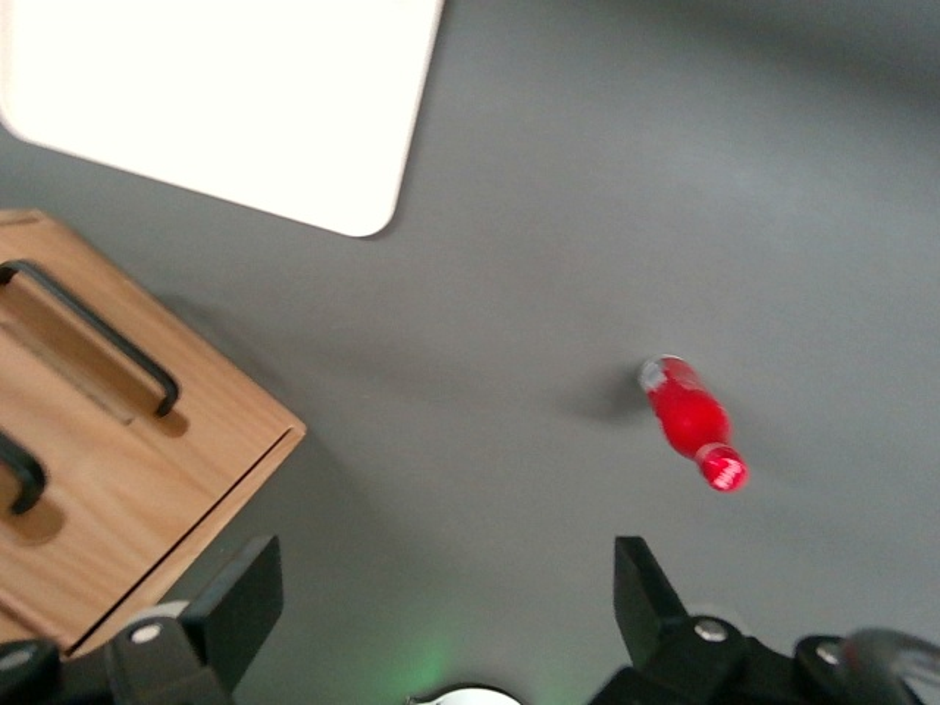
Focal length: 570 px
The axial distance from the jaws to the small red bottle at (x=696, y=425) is 27.4 cm.
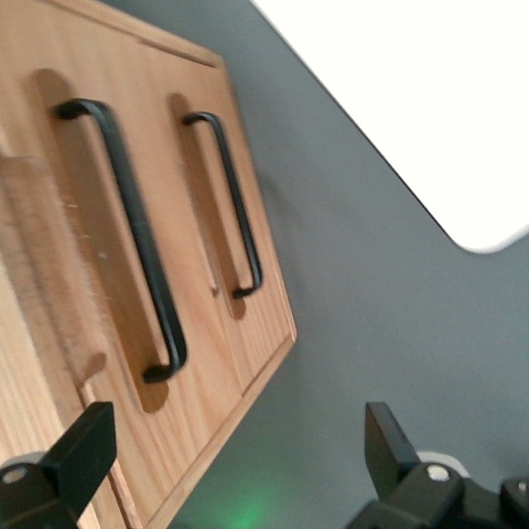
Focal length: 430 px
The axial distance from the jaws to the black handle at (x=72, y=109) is 9.2 cm.
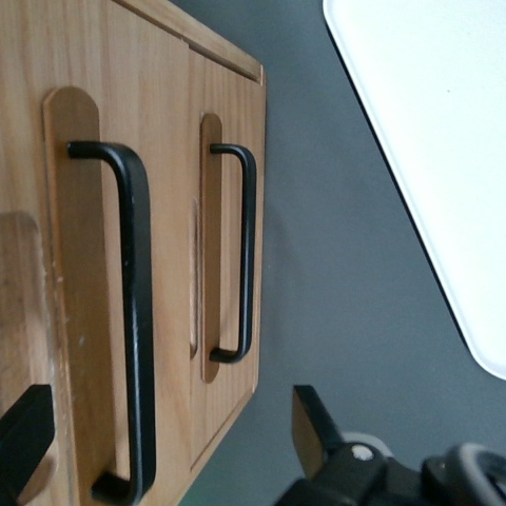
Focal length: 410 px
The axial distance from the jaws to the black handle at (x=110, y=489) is 3.2 cm.
